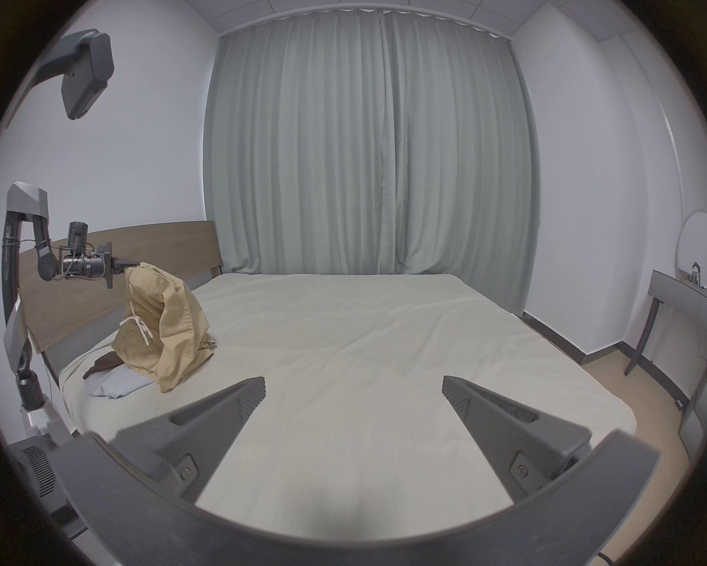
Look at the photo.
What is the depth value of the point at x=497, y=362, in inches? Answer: Around 18.3 inches.
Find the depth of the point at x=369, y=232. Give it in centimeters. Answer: Around 143.3 centimeters.
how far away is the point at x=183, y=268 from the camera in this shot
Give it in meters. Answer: Around 1.071 meters.
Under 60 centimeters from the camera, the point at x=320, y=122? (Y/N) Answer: N.
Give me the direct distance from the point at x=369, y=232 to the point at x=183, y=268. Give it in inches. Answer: Around 54.8 inches.
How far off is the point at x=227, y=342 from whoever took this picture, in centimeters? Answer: Around 59.0 centimeters.
